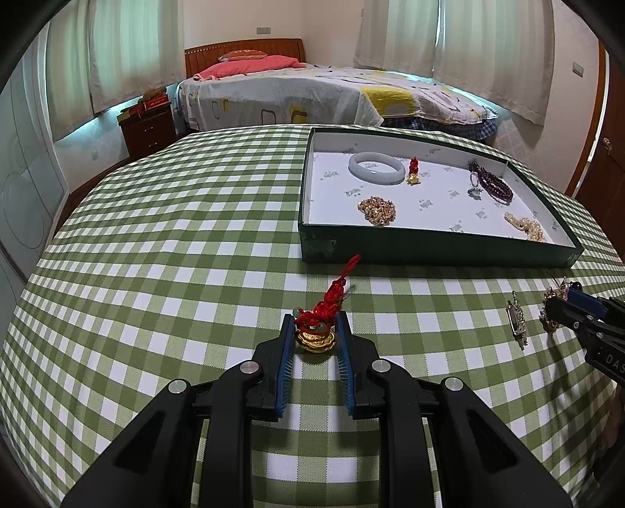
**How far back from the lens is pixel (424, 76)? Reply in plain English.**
Pixel (424, 76) appears at a camera distance of 1301 mm.

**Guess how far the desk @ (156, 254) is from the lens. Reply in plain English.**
The range from the camera to the desk @ (156, 254) is 176 mm.

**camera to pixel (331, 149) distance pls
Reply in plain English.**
The z-distance from the camera to pixel (331, 149) is 304 mm.

